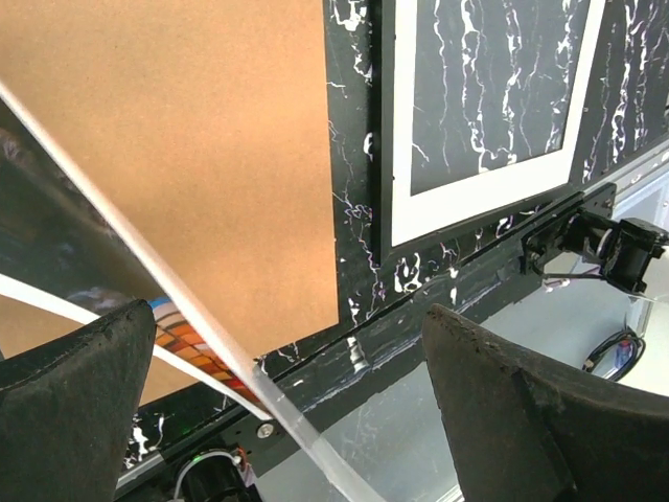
distance from camera to the spot at (174,299) = 15 inches
distance from camera to the spot at (419,299) = 23 inches
distance from camera to the spot at (466,346) = 4 inches
distance from camera to the spot at (329,289) = 19 inches
distance from camera to the spot at (101,49) = 11 inches
distance from camera to the spot at (145,482) = 18 inches
camera-to-spot at (91,195) distance = 12 inches
